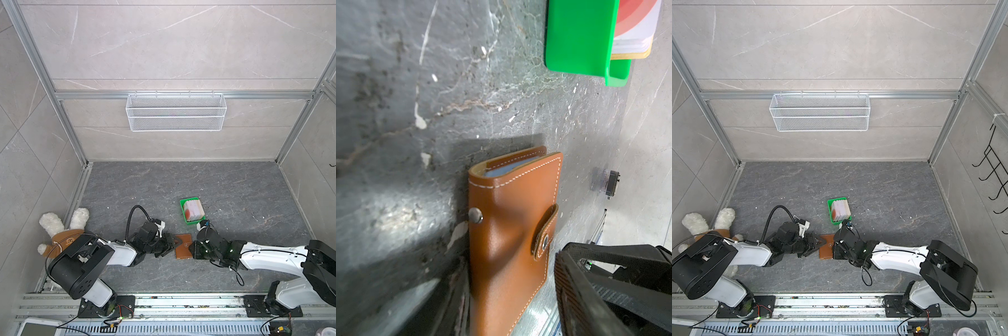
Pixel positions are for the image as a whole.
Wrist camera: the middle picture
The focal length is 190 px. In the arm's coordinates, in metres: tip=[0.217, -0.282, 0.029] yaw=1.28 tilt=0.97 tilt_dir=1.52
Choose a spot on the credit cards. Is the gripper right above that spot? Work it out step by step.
Credit cards: pixel (635, 25)
Spot straight below the gripper: (507, 265)
Offset right in the image ≈ 0.071 m
Offset up in the image ≈ 0.113 m
Image right, in the arm's axes = (cos(yaw), sin(yaw)) = (cos(1.28), sin(1.28)) = (0.287, 0.958)
Image up, in the arm's axes = (-sin(yaw), cos(yaw)) = (-0.958, 0.287)
Move = offset right × image right + offset up × image up = 0.071 × (0.287, 0.958) + 0.113 × (-0.958, 0.287) = (-0.088, 0.100) m
Goal = tip + move = (0.217, -0.282) + (-0.088, 0.100) = (0.129, -0.182) m
Distance to move = √((-0.088)² + 0.100²) = 0.133 m
Lined up (within 0.02 m)? 0.133 ≥ 0.02, so no
